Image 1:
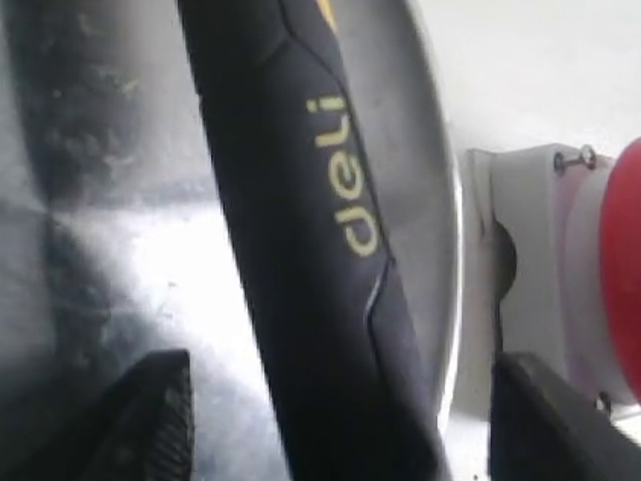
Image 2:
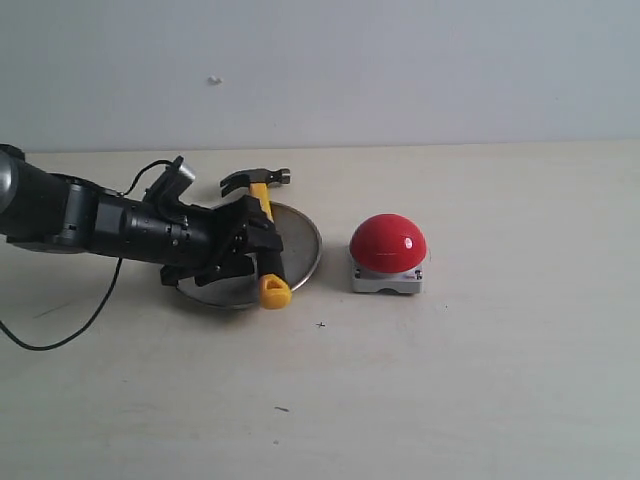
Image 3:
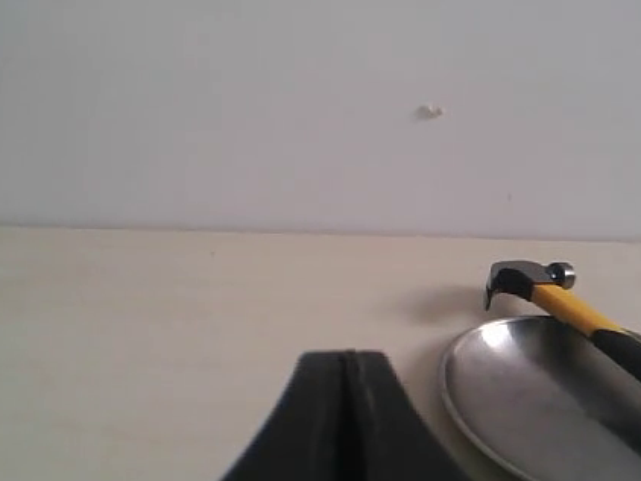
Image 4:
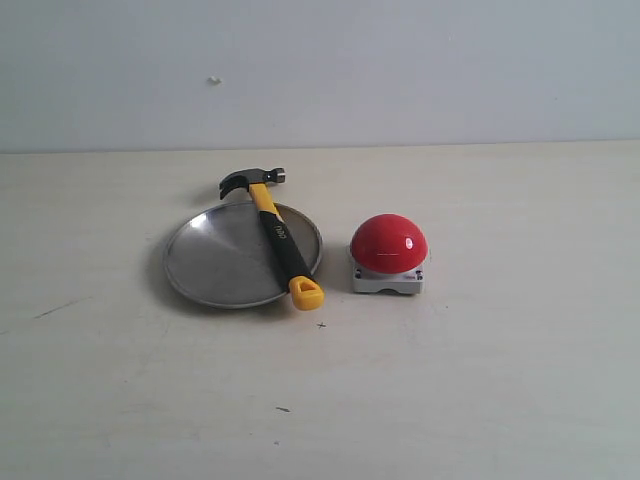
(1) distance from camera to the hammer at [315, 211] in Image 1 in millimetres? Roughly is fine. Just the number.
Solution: 94
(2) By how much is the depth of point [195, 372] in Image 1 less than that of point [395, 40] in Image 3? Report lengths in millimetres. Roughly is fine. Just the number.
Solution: 479
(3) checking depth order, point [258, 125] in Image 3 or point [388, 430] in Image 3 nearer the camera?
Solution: point [388, 430] in Image 3
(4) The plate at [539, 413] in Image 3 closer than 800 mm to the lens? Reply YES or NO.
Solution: YES
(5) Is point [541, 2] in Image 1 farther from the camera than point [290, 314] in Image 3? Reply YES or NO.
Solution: NO
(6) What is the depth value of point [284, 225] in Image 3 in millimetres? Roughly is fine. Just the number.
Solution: 702
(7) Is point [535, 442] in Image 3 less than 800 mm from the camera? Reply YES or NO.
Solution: YES
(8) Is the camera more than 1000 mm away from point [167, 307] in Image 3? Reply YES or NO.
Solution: NO
